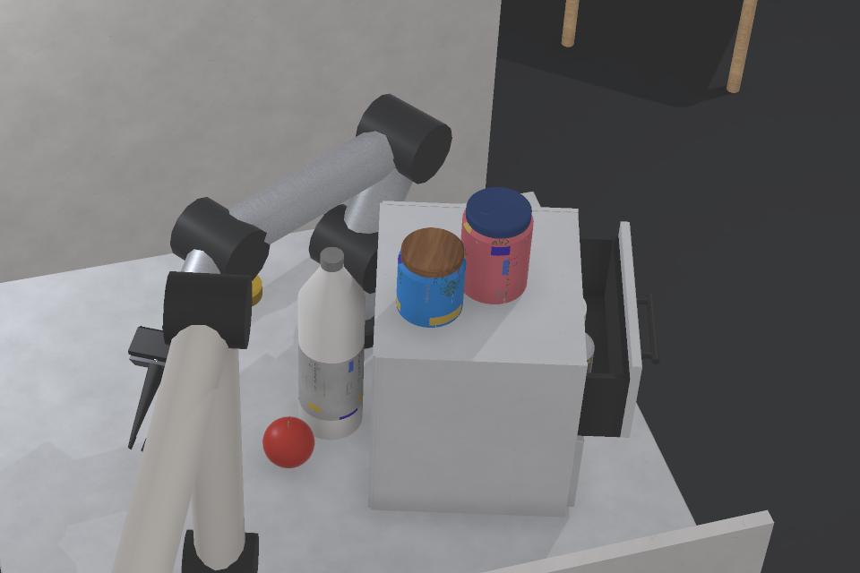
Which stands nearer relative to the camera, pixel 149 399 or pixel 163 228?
pixel 149 399

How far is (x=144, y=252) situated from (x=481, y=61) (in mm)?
640

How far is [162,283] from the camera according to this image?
282.9cm

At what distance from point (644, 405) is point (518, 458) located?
1083mm

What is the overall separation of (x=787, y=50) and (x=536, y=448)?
6.798 feet

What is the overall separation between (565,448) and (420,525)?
0.754 feet

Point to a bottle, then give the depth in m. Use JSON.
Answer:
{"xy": [331, 349], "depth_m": 2.502}

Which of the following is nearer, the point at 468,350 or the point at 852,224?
the point at 468,350

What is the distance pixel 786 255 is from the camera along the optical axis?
3812mm

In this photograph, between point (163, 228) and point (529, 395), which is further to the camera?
point (163, 228)

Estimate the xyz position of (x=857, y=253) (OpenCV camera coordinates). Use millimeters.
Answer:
(851, -65, 3824)

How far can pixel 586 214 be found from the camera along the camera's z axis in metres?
3.871

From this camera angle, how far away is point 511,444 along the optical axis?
2.450 meters

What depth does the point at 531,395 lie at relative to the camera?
2382mm

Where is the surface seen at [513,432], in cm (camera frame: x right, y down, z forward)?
(10.6, 18.5, 243.4)

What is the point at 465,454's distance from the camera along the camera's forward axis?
2.465m

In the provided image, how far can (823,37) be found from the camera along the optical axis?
169.95 inches

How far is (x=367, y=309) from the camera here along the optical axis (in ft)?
8.958
